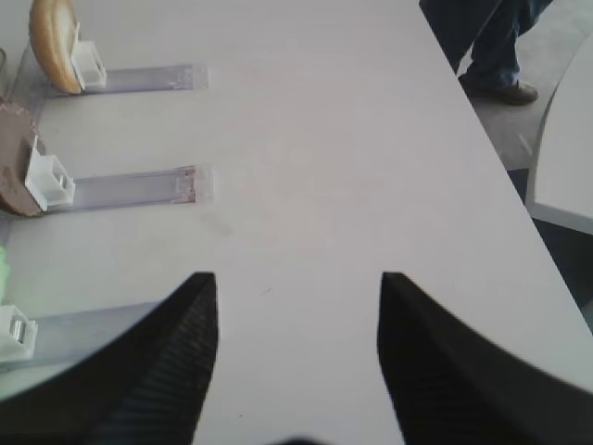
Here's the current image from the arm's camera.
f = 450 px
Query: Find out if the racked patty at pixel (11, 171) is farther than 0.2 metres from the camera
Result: Yes.
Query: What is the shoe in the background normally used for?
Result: It is worn to protect a person's foot while walking.
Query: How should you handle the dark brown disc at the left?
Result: Grip the white block attached to it and move it gently so that it doesn't knock its neighbours.
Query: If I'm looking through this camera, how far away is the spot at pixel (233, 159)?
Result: 0.422 metres.
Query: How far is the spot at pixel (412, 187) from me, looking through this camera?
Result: 0.412 metres.
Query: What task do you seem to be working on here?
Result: Probably assembling a toy burger.
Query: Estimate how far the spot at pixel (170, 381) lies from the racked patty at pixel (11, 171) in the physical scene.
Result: 0.312 metres.
